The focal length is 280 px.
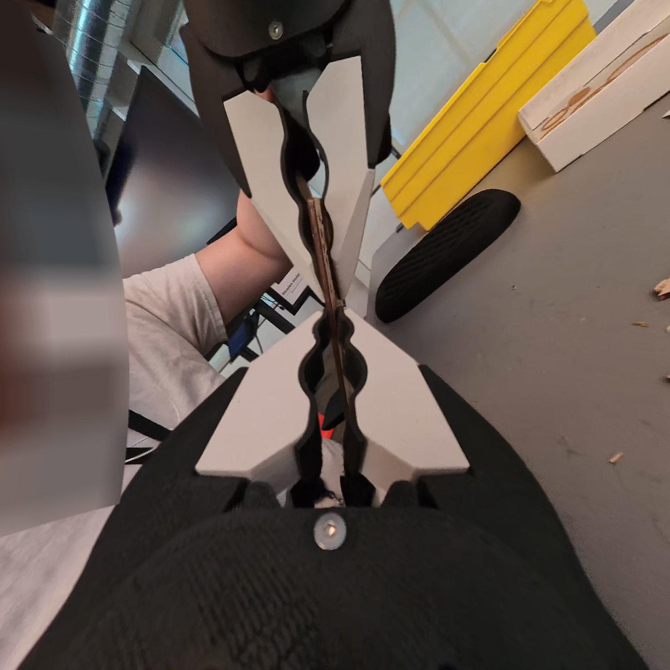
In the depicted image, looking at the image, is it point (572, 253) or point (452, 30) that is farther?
point (452, 30)

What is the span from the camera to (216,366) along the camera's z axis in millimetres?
2375

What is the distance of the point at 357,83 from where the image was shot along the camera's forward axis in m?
0.116

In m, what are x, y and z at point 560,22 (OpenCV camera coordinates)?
(0.255, -0.354, 0.318)

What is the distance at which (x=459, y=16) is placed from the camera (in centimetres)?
204.2

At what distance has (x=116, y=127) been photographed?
2.367 meters

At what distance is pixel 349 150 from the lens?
124 millimetres

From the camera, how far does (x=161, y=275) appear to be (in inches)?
15.11

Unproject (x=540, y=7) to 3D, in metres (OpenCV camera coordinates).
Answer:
(0.228, -0.364, 0.312)

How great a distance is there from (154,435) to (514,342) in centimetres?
31.9

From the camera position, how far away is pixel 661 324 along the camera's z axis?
11.2cm

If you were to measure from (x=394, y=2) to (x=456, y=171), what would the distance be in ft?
9.068

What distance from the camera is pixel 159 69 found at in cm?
237.0

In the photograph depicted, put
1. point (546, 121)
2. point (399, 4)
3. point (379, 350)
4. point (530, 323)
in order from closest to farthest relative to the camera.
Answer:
point (379, 350)
point (530, 323)
point (546, 121)
point (399, 4)

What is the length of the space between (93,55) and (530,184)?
9.460 ft

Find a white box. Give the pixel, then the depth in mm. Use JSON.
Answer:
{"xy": [598, 98], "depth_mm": 213}

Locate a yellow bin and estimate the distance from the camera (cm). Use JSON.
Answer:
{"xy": [489, 119], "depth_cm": 37.0}

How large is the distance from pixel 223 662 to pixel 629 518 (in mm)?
115

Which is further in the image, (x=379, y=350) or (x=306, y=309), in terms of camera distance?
(x=306, y=309)
